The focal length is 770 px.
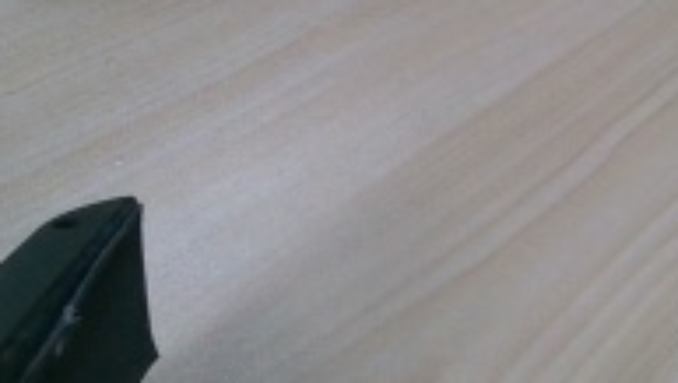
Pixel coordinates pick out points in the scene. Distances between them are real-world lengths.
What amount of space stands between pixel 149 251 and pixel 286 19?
0.067 meters

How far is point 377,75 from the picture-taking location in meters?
0.179

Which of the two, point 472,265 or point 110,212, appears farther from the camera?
point 472,265

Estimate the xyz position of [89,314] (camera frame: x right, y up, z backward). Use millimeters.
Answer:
(-27, -13, -81)

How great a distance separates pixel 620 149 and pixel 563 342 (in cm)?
5.7

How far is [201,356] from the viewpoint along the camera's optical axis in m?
0.137

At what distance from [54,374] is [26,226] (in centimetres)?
7.3

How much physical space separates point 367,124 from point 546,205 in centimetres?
4.5

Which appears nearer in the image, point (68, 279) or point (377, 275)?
point (68, 279)

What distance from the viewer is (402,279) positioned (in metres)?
0.155

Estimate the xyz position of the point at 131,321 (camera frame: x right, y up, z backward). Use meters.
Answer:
(-0.026, -0.016, -0.095)

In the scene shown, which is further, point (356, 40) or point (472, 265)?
point (356, 40)

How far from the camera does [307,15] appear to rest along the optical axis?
0.595ft

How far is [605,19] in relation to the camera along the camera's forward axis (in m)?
0.210

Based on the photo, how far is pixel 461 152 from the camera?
0.572 feet

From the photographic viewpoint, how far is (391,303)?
0.152 metres

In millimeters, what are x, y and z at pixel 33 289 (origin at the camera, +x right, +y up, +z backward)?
(-30, -10, -75)

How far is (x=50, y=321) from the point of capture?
73 mm

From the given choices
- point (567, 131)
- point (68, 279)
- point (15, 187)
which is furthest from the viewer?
point (567, 131)

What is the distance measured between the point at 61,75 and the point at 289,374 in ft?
0.250

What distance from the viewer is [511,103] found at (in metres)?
0.186

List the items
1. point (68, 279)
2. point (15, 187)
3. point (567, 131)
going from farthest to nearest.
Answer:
point (567, 131) > point (15, 187) > point (68, 279)

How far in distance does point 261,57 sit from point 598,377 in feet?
0.327
